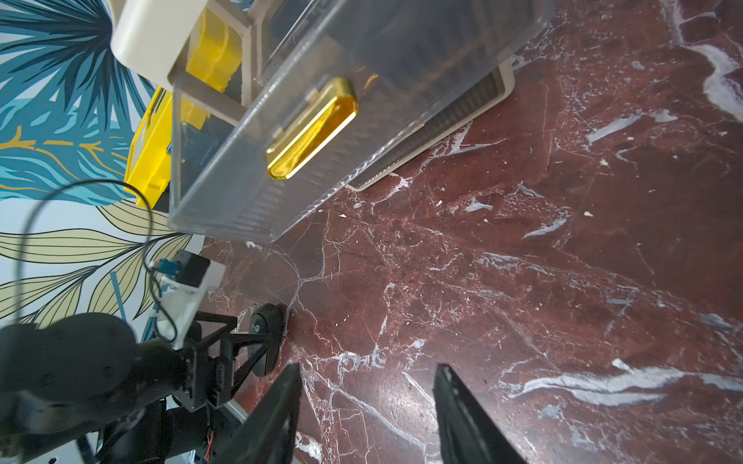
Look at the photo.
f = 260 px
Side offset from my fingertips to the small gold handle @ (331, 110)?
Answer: 13 millimetres to the left.
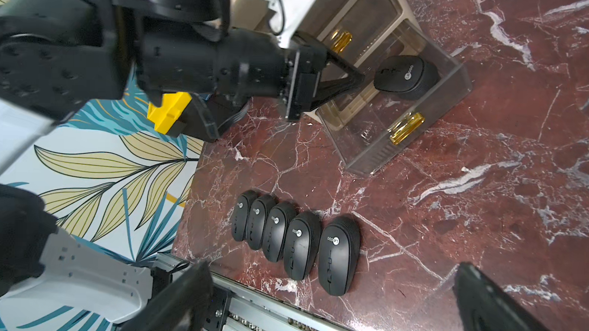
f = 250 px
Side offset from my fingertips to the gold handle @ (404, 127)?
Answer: 94 millimetres to the right.
